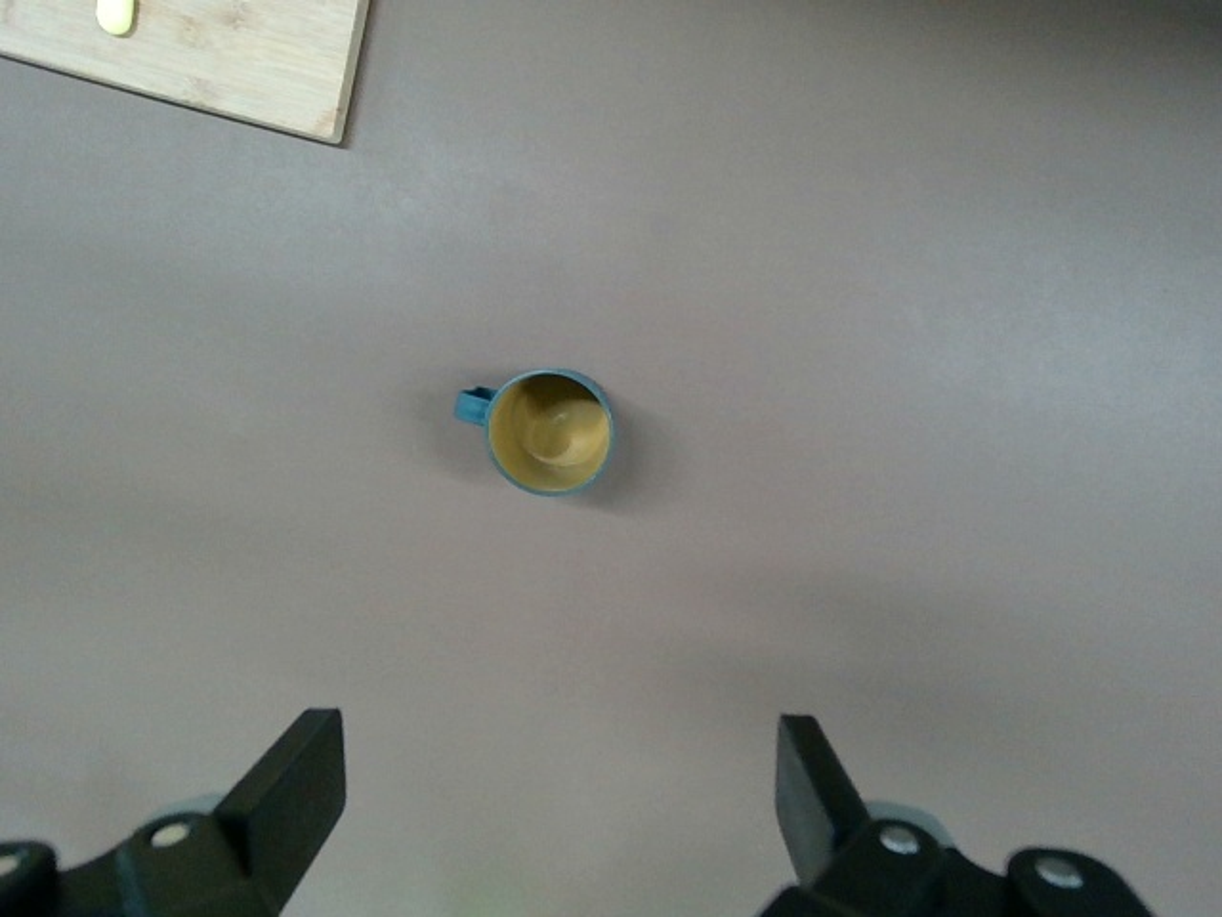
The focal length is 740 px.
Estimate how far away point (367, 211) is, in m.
0.549
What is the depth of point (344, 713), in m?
0.610
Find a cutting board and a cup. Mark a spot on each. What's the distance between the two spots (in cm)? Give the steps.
Cutting board: at (260, 62), depth ≈ 52.5 cm
Cup: at (548, 428), depth ≈ 56.9 cm
Difference across the image ≈ 33.2 cm
Depth difference = 56.9 − 52.5 = 4.4 cm
Distance = √(difference across the image² + depth difference²) = √(33.2² + 4.4²) = 33.5 cm
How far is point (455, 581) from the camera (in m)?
0.592
